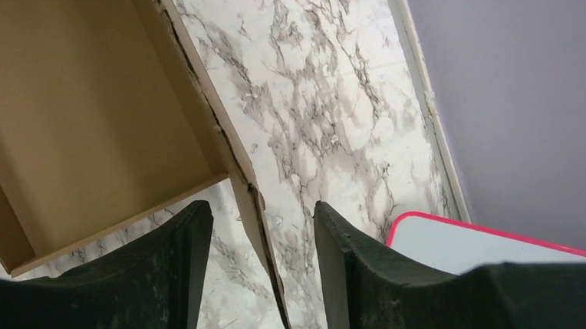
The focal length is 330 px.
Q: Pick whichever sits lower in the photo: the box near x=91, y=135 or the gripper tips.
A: the gripper tips
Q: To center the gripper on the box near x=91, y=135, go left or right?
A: left
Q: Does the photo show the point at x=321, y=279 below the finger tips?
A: yes
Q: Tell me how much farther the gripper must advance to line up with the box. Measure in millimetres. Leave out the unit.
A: 149
